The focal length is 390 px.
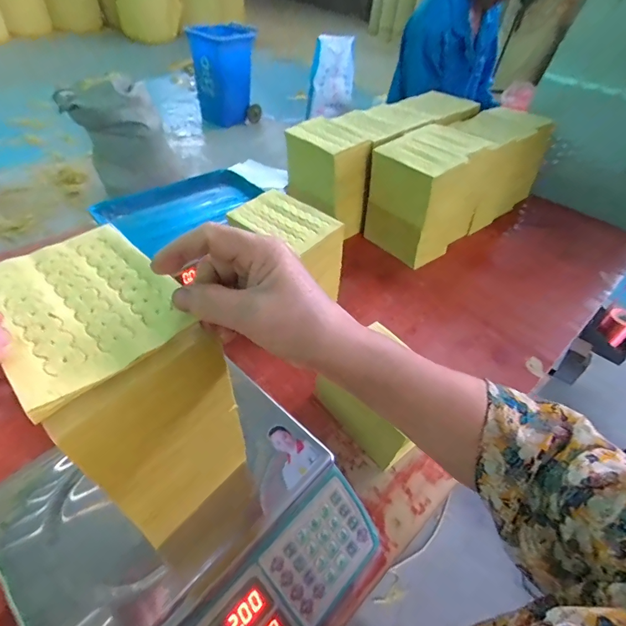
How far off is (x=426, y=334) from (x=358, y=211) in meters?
0.330

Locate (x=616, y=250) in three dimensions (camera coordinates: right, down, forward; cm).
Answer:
(80.9, -16.7, 103.7)

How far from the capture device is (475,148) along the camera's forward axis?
80.6 centimetres

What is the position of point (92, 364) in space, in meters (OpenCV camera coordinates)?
(-0.133, 0.031, 0.235)

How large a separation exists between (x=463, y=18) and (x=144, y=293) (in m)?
1.384

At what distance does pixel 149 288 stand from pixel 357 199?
0.654 metres

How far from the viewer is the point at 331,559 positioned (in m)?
0.416

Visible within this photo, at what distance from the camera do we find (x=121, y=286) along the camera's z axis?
289 millimetres

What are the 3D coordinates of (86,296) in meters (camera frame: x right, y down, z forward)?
(-0.163, -0.012, 0.281)

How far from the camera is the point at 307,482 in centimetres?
42.9

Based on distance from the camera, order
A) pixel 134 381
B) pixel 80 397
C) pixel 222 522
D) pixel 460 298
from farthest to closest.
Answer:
pixel 460 298 → pixel 222 522 → pixel 134 381 → pixel 80 397

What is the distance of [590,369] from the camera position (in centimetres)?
169.0

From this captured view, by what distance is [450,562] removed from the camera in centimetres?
120.4

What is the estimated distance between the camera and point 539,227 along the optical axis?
3.597 feet

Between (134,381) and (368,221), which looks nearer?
(134,381)

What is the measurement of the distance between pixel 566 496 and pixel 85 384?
1.062 ft

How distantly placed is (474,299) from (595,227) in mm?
554

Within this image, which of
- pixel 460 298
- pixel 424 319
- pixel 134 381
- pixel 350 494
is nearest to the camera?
pixel 134 381

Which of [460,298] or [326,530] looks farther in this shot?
[460,298]

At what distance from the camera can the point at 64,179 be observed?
2376mm

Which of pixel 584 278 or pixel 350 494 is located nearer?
pixel 350 494

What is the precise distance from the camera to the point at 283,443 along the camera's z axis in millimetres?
450

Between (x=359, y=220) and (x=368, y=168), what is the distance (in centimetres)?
11.6
